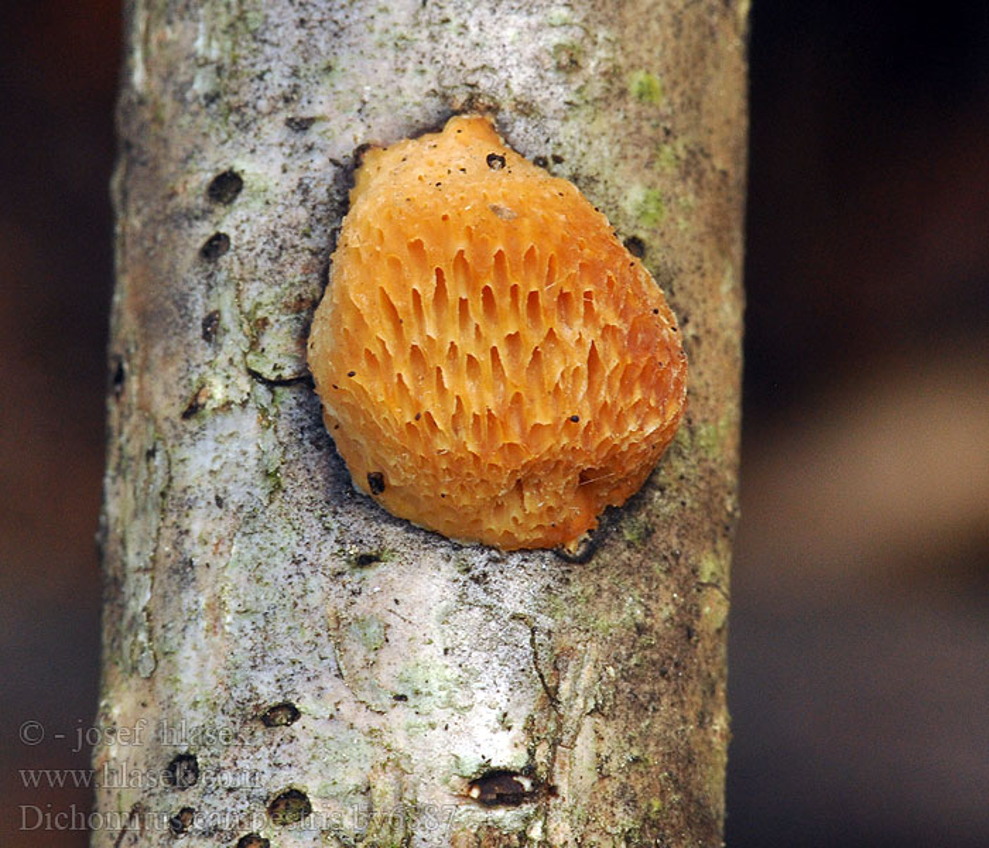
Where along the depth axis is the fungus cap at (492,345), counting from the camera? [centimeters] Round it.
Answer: 7 centimeters.
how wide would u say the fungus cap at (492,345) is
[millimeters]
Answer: Approximately 16 millimeters.
